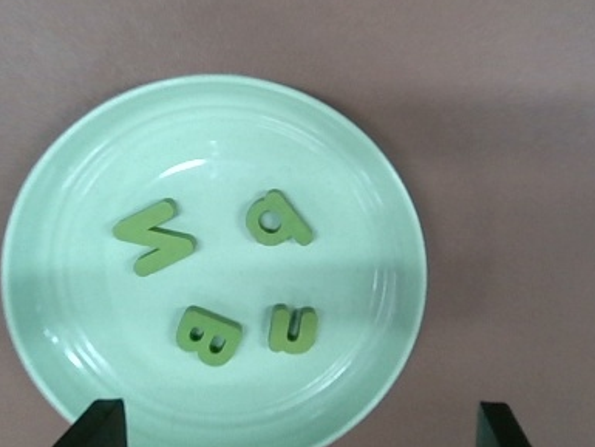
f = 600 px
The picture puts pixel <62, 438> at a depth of 0.132 m.
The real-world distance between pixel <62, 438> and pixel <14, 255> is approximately 0.172 m.
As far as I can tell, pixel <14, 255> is 0.283 m from the camera.
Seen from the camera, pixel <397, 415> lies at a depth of 0.341 m.
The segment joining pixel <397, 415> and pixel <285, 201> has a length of 0.143 m.
